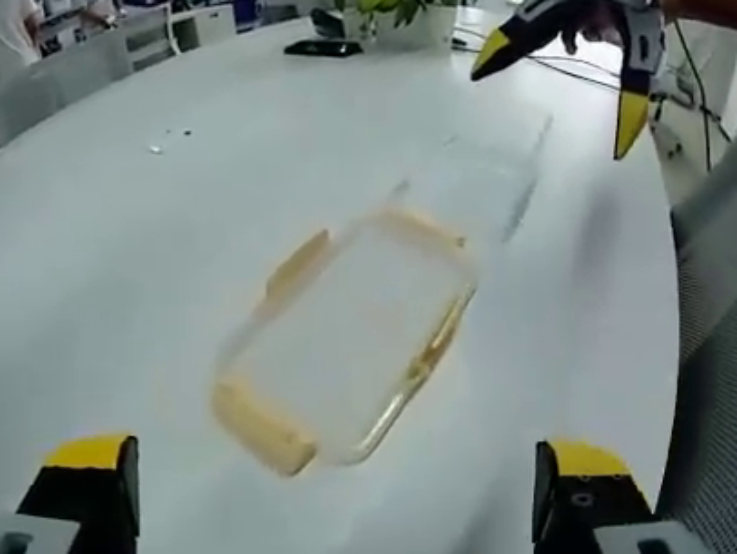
Q1. How far away from the viewer does point (461, 26) sit? No need to be exact.
A1. Around 105 cm.

Q2. How far away from the viewer does point (409, 362) sit? No need to be exact.
A2. Around 22 cm.

Q3. How far away from the viewer does point (371, 405) sit? No need to be exact.
A3. Around 20 cm.

Q4. How far away from the viewer does point (503, 371) sit? No need to be exact.
A4. Around 22 cm.

Q5. How far away from the viewer does point (113, 380) sit? No need to be exact.
A5. Around 20 cm.

